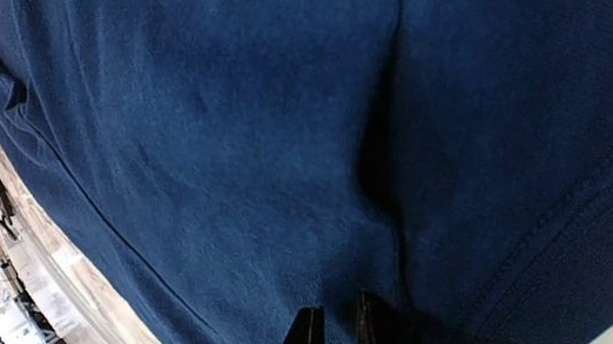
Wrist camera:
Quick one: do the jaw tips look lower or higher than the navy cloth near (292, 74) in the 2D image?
lower
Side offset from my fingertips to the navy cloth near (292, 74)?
left by 0.3 inches
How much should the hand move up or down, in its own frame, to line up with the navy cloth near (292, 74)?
up by 2.5 inches
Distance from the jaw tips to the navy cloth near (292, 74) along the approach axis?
0.4 inches
